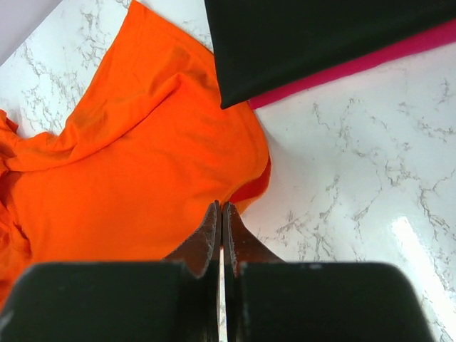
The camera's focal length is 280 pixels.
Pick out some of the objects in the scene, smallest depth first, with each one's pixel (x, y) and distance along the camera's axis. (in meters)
- pink cloth: [444, 33], 0.199 m
- black cloth: [260, 46], 0.232 m

